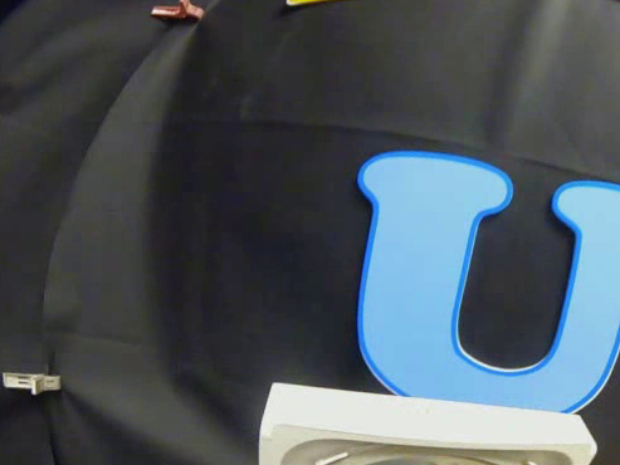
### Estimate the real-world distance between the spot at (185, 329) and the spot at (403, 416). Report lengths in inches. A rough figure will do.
Approximately 17in.

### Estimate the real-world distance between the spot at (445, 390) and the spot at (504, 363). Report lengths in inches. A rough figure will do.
Approximately 3in.

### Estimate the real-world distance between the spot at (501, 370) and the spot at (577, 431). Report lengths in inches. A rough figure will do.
Approximately 6in.

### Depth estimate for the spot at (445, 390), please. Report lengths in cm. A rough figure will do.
Approximately 37cm.

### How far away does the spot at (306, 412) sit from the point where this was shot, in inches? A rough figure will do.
Approximately 8in.

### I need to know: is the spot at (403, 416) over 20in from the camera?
No.

